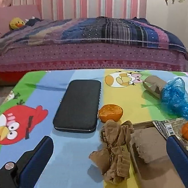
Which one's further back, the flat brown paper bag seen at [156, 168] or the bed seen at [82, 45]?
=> the bed
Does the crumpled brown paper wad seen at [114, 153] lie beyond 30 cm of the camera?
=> no
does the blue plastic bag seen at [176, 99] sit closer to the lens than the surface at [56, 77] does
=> yes
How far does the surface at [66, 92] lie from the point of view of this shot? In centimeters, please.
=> approximately 30.9 cm
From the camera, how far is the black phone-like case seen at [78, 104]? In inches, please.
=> approximately 10.8 in
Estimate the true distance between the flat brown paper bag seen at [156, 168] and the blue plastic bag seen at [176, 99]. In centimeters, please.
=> approximately 14.9 cm
